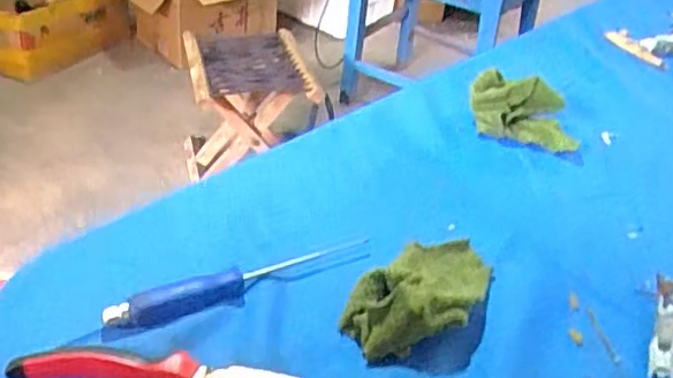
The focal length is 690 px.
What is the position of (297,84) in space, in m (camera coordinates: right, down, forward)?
(-0.085, -0.230, 1.526)

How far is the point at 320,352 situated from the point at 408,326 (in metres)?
0.06

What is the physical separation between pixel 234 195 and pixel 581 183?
0.31 m

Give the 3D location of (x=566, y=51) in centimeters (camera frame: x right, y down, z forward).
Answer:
(28.3, -17.0, 85.3)

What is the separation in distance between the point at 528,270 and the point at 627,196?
0.16m

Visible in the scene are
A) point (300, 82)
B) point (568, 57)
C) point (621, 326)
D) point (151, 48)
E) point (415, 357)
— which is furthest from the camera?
point (151, 48)

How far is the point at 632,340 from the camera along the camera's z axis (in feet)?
1.54

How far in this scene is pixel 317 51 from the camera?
2.45 metres

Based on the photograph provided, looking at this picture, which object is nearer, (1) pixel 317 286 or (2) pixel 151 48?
(1) pixel 317 286

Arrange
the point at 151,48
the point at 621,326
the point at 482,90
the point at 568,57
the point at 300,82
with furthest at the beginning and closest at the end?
the point at 151,48 > the point at 300,82 > the point at 568,57 > the point at 482,90 > the point at 621,326

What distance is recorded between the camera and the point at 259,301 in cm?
46.9

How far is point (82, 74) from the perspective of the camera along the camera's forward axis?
1934 millimetres

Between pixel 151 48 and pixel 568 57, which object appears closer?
pixel 568 57

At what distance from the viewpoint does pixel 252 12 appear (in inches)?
91.59

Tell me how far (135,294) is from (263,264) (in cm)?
9.3

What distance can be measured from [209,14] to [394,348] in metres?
1.84

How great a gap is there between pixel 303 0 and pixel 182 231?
1997mm

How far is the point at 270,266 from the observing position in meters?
0.49

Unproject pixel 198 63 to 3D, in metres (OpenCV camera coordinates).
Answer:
(-0.294, -0.267, 1.477)

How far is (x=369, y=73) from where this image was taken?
209.3cm

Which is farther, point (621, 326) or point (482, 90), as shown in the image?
point (482, 90)

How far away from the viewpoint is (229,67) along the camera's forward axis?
5.134 feet

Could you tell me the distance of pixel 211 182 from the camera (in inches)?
22.77
